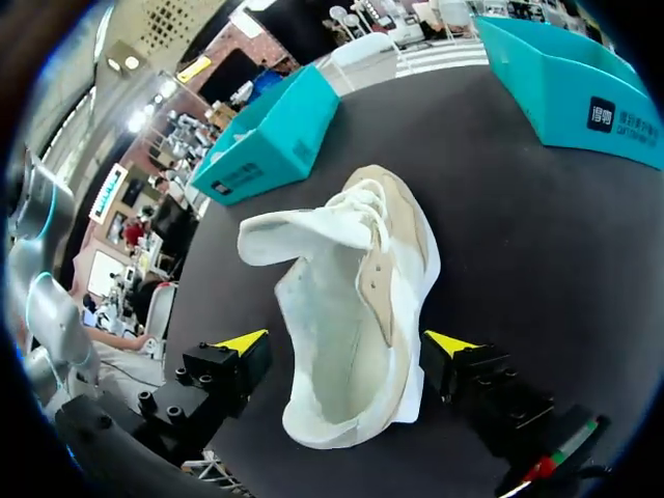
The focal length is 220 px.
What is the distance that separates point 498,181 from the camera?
207mm

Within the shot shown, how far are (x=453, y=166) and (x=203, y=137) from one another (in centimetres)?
459.0

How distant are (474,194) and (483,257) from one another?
8.0cm

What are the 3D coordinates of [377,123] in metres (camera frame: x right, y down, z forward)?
(0.059, -0.252, 0.363)

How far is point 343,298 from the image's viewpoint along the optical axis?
0.555 feet

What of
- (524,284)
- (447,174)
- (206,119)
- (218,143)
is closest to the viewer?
(524,284)

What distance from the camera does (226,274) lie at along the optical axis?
434 millimetres

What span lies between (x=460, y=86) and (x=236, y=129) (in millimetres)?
680

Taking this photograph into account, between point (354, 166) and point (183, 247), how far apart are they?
154.3cm

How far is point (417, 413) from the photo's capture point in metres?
0.157

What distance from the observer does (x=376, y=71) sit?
6.315ft

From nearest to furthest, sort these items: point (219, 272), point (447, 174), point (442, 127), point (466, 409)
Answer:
point (466, 409) < point (447, 174) < point (442, 127) < point (219, 272)

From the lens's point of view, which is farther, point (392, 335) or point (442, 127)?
point (442, 127)

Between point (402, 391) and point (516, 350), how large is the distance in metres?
0.119

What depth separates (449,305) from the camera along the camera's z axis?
19.5 centimetres

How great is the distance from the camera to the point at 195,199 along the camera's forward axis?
1536mm

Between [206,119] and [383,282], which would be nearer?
[383,282]

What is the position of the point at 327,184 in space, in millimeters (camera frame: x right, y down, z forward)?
(-33, -122, 361)

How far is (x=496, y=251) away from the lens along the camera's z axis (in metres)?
0.187

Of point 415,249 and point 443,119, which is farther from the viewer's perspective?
point 443,119

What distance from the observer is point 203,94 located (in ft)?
11.740

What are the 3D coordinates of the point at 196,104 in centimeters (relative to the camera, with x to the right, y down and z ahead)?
(-374.8, -377.7, 349.3)

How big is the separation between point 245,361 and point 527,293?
23.0 centimetres
